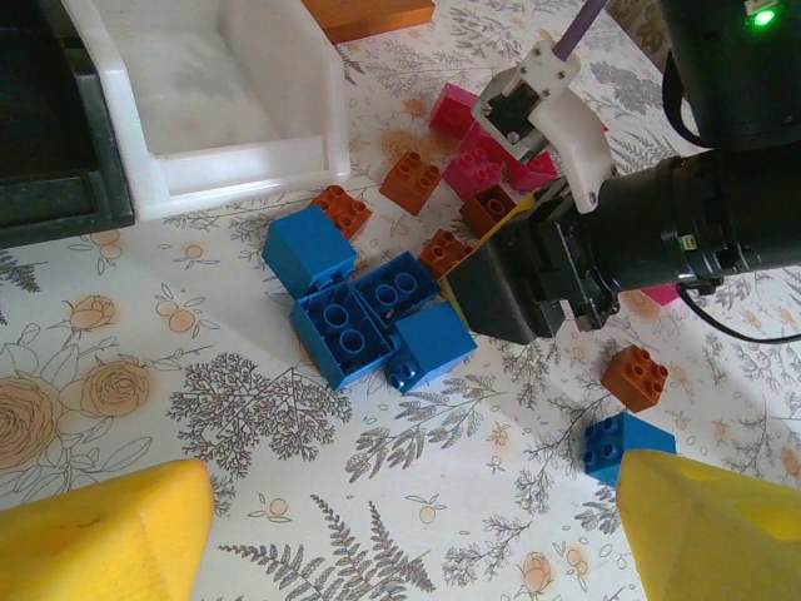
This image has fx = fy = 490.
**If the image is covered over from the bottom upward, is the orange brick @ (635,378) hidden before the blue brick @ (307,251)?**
yes

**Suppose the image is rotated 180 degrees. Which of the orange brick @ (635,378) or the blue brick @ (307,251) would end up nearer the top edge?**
the orange brick

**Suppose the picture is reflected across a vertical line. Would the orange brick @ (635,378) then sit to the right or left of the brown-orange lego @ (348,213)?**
left

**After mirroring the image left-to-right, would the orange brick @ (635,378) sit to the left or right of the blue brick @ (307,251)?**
left

